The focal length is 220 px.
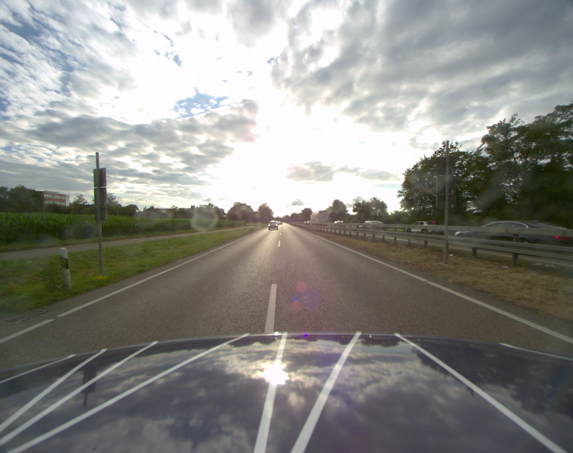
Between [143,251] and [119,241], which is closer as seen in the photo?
[143,251]

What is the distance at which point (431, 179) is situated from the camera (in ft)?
91.2

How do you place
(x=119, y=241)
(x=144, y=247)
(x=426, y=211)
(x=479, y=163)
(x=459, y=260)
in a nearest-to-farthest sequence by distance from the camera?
1. (x=459, y=260)
2. (x=144, y=247)
3. (x=119, y=241)
4. (x=479, y=163)
5. (x=426, y=211)

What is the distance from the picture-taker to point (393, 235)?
12.7m

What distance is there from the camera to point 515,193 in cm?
1829

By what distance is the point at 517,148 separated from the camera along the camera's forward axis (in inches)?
666

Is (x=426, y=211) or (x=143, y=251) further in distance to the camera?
(x=426, y=211)

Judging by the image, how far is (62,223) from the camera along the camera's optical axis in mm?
13563

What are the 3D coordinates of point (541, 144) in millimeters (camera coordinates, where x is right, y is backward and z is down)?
(19250, -16380, -6177)

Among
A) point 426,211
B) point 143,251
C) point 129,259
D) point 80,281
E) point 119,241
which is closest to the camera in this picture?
point 80,281

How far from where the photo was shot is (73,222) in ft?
49.3

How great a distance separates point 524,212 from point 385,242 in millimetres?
13501

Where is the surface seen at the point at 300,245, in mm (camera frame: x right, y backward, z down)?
(931, -14268, 1251)

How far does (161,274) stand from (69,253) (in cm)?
796

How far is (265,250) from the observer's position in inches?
491

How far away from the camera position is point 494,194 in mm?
18751

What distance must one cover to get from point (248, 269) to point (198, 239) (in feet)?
50.9

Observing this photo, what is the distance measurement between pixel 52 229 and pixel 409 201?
3609 cm

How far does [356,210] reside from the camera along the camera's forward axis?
172ft

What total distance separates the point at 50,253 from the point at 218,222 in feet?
114

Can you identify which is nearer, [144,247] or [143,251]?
[143,251]

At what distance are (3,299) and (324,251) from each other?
34.8 ft

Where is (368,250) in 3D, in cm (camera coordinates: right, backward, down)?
(409, -1087, 121)
